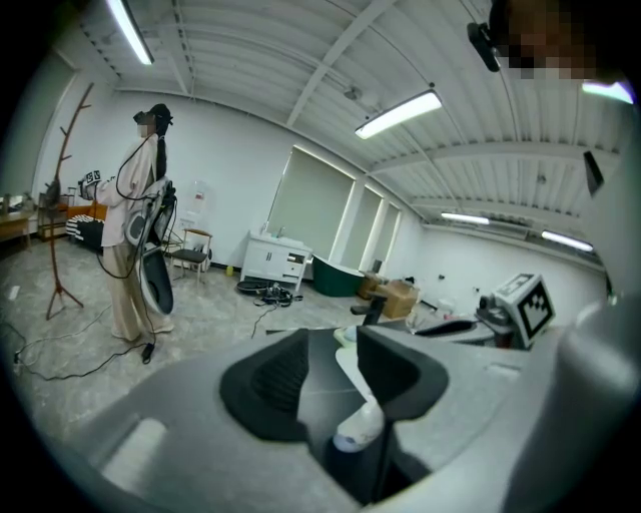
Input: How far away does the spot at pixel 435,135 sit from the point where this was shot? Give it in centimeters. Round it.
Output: 148
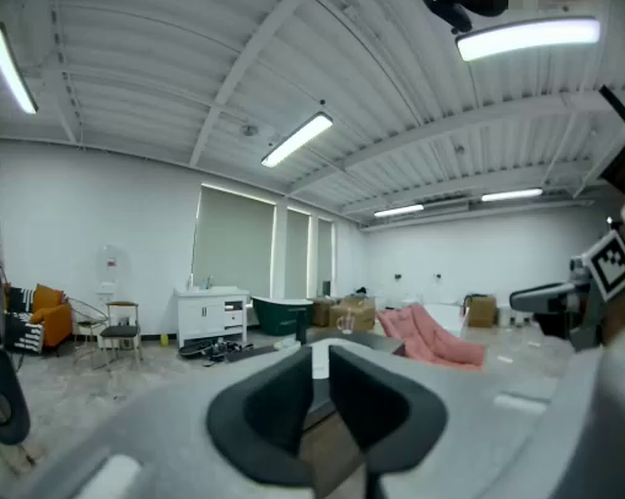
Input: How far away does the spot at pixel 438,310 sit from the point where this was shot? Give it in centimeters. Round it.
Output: 224
